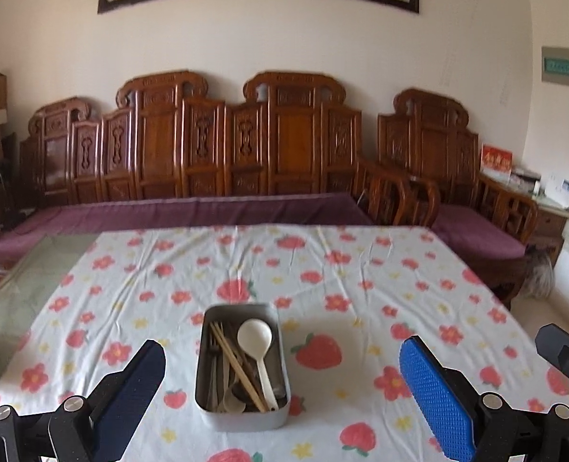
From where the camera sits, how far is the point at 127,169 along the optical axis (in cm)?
139.1

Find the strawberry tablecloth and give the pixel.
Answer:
(345, 454)

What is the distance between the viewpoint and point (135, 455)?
258 mm

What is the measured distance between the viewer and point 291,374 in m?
0.41

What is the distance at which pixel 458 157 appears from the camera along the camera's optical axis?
4.935 feet

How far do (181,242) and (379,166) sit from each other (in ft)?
3.00

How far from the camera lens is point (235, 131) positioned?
1.41m

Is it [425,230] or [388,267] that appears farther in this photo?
[425,230]

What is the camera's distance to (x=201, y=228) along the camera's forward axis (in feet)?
2.79

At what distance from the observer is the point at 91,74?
4.047ft

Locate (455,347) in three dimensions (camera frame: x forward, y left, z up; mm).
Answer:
(450, -324, -212)

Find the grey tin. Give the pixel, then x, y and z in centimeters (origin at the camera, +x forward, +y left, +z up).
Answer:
(242,366), at (40.6, 6.4, -20.3)

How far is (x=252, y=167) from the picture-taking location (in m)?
1.45

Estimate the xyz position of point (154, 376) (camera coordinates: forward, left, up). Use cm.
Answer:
(9.4, 5.0, -5.5)

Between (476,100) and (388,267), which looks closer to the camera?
(388,267)

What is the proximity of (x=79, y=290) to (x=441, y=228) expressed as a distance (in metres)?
1.29

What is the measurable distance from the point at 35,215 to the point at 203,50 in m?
1.32

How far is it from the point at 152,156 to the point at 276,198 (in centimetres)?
69.2

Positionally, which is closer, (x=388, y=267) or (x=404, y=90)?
(x=388, y=267)
